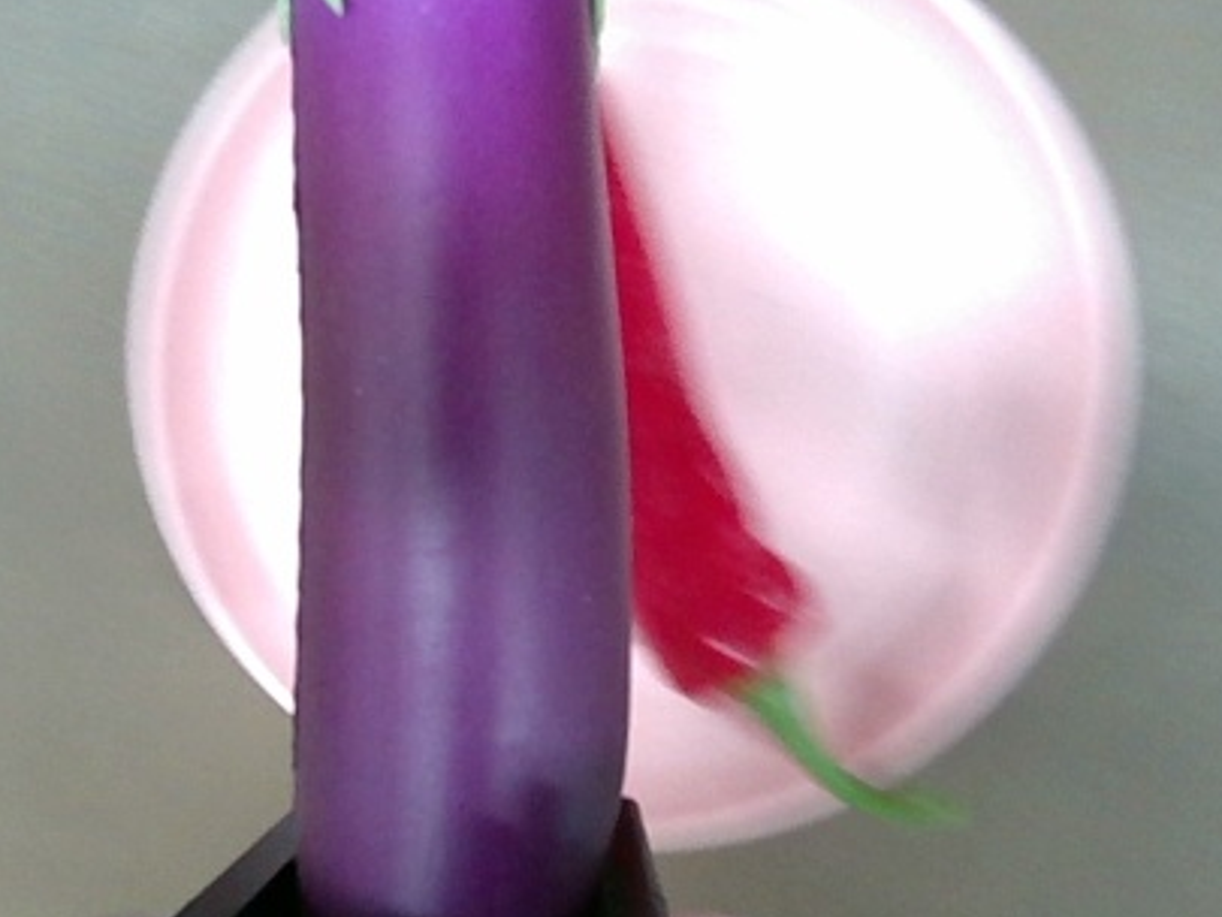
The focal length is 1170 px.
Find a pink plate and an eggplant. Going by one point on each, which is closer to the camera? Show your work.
Pink plate: pixel (876, 209), depth ≈ 24.2 cm
Eggplant: pixel (463, 529), depth ≈ 12.5 cm
Comparison: 12.5 < 24.2
Closer to the camera: eggplant
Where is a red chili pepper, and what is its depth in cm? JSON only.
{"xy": [716, 601], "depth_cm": 23.4}
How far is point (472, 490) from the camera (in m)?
0.125
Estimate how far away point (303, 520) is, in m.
0.136
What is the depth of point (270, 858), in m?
0.140
